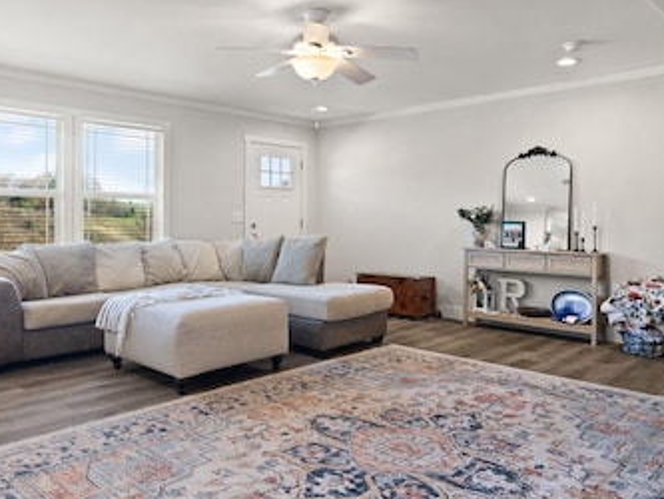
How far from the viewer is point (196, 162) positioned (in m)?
6.29

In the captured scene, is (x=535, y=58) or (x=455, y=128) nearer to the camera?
(x=535, y=58)

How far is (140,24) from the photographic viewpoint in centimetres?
373

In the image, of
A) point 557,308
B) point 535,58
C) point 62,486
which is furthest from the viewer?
point 557,308

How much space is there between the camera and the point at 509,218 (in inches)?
237

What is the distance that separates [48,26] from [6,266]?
1849 millimetres

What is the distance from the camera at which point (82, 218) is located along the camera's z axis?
5386 mm

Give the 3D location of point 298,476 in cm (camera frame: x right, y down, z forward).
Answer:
(-15, 96, 242)

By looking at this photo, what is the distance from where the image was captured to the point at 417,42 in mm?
4238

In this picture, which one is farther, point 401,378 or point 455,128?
point 455,128

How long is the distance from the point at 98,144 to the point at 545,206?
4.55 meters

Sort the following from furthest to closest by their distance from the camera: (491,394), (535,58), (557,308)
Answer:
(557,308), (535,58), (491,394)

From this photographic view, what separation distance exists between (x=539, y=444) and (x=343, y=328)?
2057 mm

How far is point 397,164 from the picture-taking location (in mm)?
6949

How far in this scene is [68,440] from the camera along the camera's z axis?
2.73m

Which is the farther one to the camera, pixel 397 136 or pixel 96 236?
pixel 397 136

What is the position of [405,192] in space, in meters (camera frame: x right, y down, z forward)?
(0.88, -0.70, 6.89)

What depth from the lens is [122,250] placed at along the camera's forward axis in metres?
5.17

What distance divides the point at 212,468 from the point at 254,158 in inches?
194

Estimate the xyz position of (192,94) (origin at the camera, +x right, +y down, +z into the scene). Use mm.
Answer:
(-1516, -1671, 5901)

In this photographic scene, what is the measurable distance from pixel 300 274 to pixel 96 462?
3.05 metres

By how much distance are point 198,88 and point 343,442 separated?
4089 millimetres

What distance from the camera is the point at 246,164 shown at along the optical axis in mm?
6813
